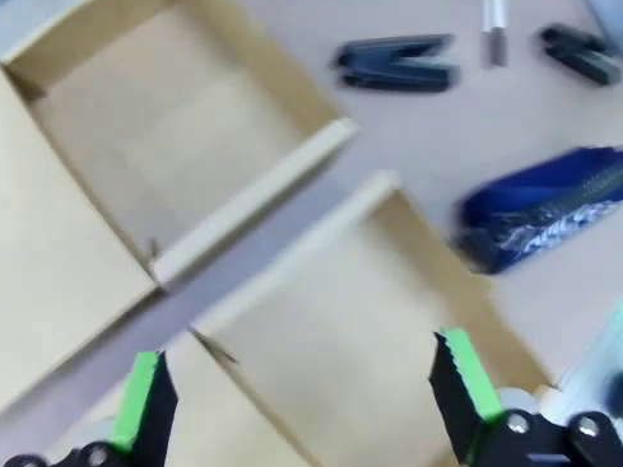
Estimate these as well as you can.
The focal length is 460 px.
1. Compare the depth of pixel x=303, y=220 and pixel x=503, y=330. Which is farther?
pixel x=303, y=220
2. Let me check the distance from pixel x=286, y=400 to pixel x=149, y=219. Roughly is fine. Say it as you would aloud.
nineteen centimetres
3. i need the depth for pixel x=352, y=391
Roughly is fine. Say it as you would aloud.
thirty-eight centimetres
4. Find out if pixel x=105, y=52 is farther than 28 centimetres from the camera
yep
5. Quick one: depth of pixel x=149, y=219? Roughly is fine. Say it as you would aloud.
thirty-eight centimetres
